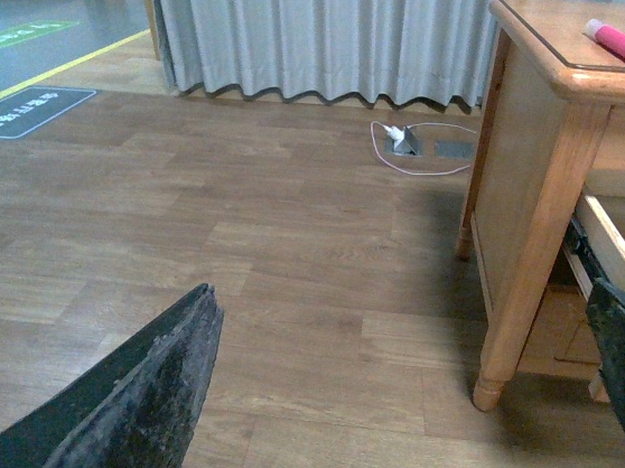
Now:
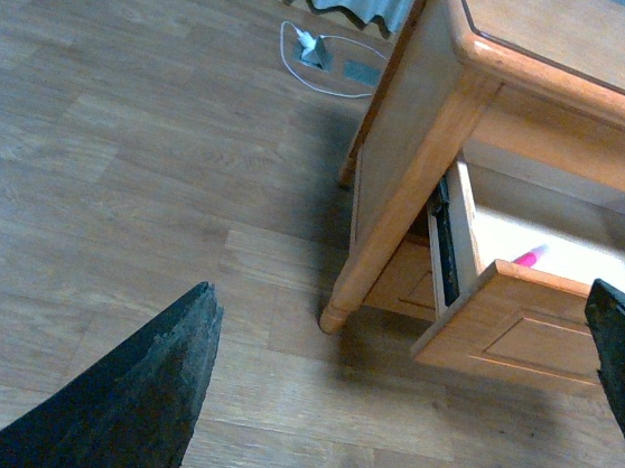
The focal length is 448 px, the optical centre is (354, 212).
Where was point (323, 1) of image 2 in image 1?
[402, 97]
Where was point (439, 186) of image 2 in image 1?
[571, 224]
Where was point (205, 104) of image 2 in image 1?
[318, 209]
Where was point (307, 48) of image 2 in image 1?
[397, 140]
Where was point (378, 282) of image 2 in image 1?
[528, 343]
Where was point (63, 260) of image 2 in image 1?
[223, 370]
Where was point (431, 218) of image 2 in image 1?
[571, 257]
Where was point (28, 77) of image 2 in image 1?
[175, 219]
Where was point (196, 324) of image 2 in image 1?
on the gripper
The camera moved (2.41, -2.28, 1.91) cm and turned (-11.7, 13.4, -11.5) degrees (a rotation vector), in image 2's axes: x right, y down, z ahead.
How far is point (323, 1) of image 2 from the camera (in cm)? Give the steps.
Same point in image 1: (402, 97)
Lens distortion: small
Corrected for the turn = (402, 97) rotated by (11.7, -13.4, 11.5) degrees = (330, -4)
Parallax in x = 330 - 323 = 7 px, too small to triangulate
Depth ~ 156.9 cm
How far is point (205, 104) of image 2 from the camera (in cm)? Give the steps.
Same point in image 1: (318, 209)
Lens distortion: small
Corrected for the turn = (318, 209) rotated by (11.7, -13.4, 11.5) degrees = (218, 95)
Parallax in x = 218 - 205 = 13 px
Pixels from centre = 218 - 354 = -136 px
Depth = (focal length * move right - pixels from centre * move ahead) / parallax = (448 * 2.41 - (-136) * 1.91) / 13 = (1079.68 - (-259.76)) / 13 = 1339.44 / 13 = 103.0 cm
